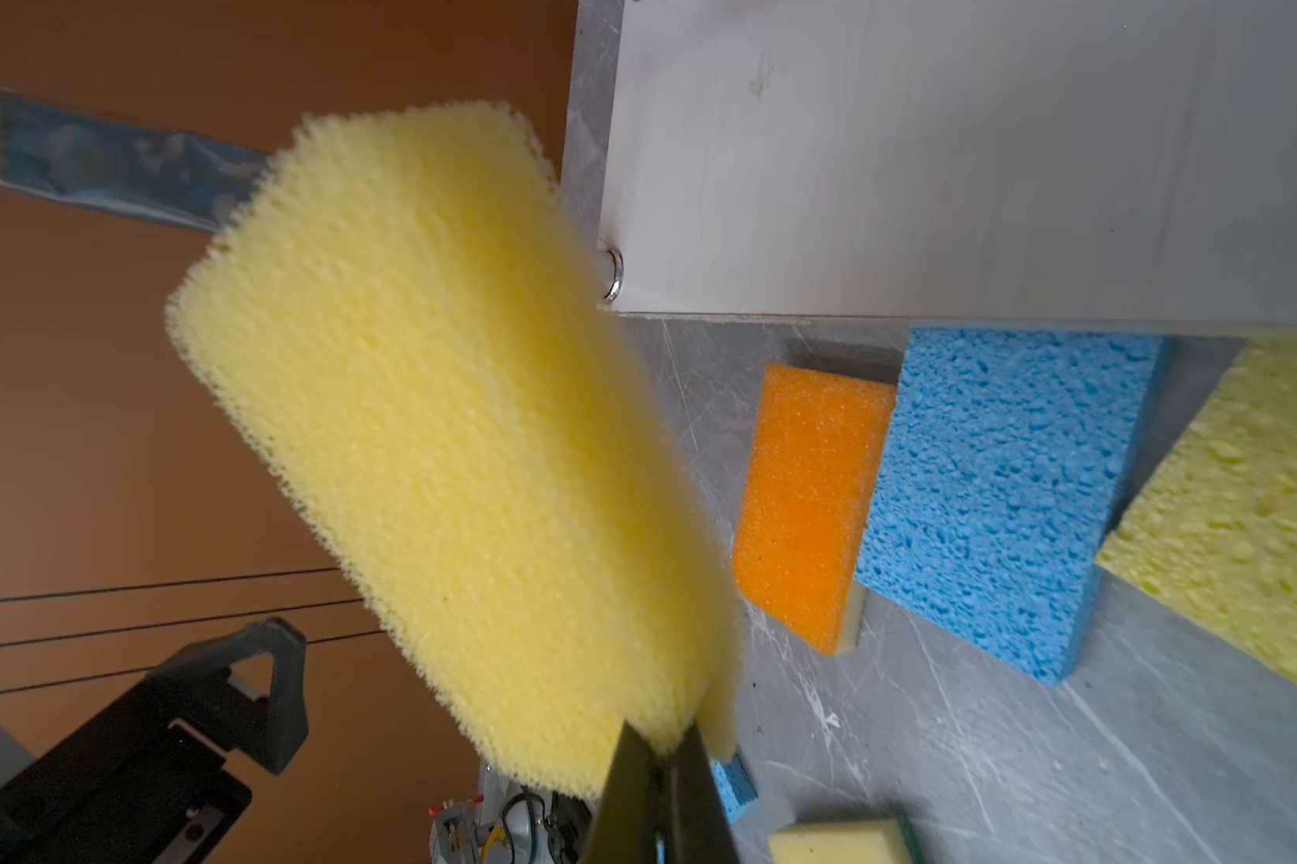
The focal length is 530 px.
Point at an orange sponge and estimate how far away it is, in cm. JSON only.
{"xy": [826, 416], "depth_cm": 23.6}
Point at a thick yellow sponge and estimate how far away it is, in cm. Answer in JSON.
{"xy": [389, 327], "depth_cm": 6.3}
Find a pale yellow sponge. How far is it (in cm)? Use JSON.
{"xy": [1273, 529], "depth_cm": 13.2}
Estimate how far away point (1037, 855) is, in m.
0.182
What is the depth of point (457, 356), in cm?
6.2
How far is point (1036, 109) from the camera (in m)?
0.134
